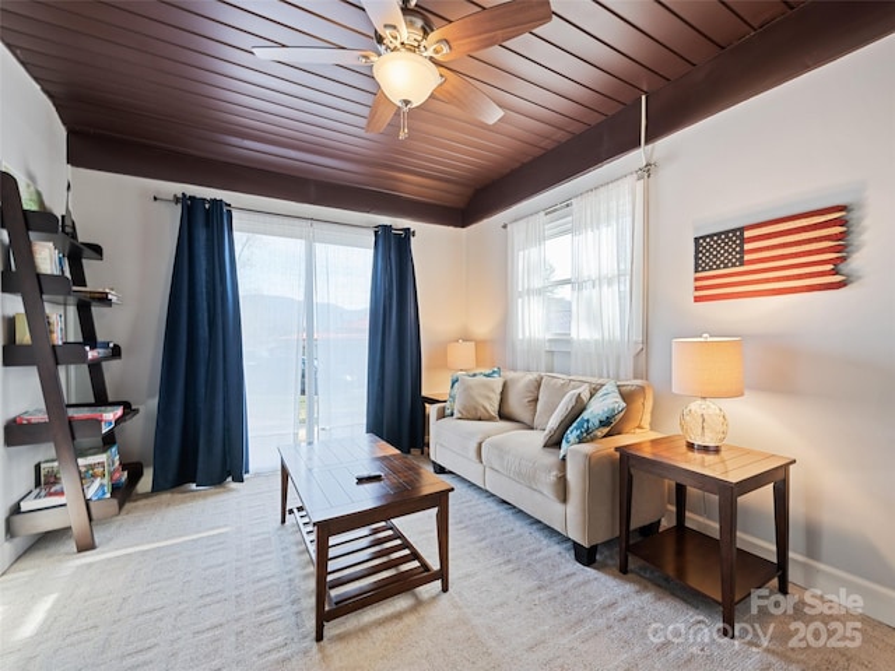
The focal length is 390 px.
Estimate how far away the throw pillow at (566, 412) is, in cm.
242.4
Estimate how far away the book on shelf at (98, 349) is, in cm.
267.1
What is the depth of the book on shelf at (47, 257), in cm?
220.3
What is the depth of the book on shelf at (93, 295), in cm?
257.5
